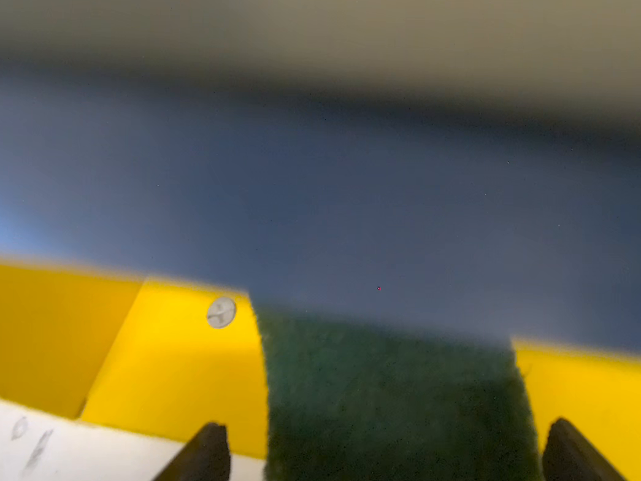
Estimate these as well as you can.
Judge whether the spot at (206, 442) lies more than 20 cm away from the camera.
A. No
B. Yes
A
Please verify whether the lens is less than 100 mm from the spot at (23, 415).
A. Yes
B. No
B
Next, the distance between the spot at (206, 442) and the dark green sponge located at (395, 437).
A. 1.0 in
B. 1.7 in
B
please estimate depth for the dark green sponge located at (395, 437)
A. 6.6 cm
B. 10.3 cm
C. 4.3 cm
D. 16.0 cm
B
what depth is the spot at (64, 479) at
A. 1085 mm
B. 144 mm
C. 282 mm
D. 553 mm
B
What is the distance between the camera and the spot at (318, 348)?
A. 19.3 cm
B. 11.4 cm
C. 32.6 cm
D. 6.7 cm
B
